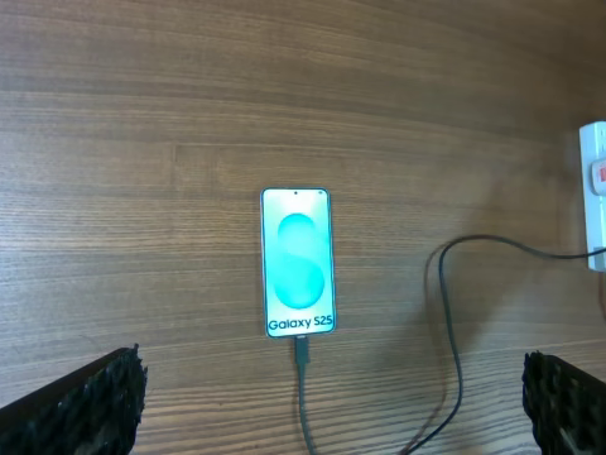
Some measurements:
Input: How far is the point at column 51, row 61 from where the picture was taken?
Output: around 0.383 metres
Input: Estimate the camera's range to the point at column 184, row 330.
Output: around 0.384 metres
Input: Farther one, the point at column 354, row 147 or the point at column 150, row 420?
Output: the point at column 354, row 147
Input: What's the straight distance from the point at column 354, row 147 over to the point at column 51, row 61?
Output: around 0.293 metres
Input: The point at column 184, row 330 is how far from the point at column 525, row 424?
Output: around 0.412 metres
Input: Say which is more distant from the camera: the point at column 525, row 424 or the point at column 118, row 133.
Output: the point at column 525, row 424
